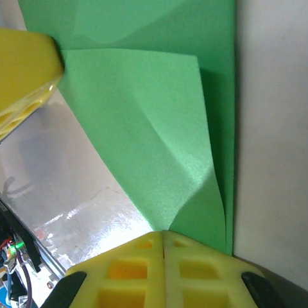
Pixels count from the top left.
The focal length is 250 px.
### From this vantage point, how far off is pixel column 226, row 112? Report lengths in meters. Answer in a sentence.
From the lens, pixel column 226, row 112 is about 0.056 meters away.

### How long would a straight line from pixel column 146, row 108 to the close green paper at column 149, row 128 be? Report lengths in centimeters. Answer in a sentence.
distance from pixel column 146, row 108 to the close green paper at column 149, row 128 is roughly 0.6 centimeters

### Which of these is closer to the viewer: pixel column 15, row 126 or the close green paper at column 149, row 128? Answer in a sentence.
Between pixel column 15, row 126 and the close green paper at column 149, row 128, the one closer to the camera is the close green paper at column 149, row 128.

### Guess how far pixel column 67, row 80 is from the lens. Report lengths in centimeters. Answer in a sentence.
Pixel column 67, row 80 lies at roughly 10.0 centimeters from the camera.

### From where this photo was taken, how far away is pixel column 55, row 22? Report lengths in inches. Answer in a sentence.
The distance between the lens and pixel column 55, row 22 is 3.6 inches.

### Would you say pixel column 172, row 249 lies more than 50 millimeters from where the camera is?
yes

